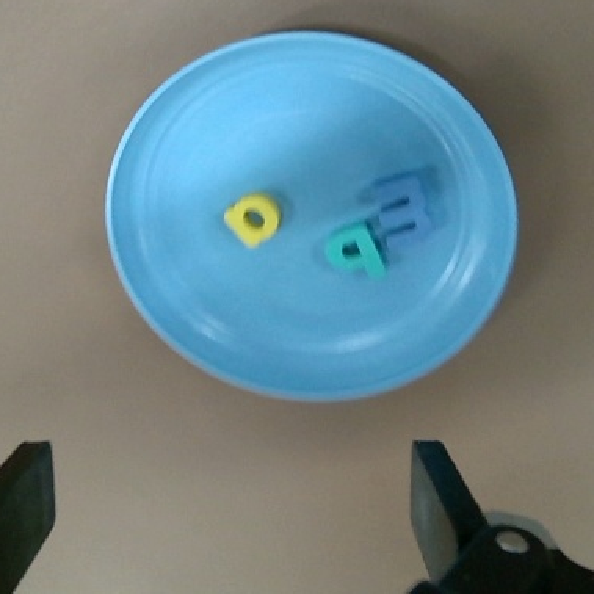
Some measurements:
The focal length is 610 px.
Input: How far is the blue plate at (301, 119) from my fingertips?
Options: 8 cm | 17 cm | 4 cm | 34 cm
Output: 17 cm
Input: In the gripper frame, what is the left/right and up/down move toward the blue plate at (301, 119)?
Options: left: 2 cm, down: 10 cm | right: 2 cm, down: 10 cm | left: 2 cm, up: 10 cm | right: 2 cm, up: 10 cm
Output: right: 2 cm, up: 10 cm
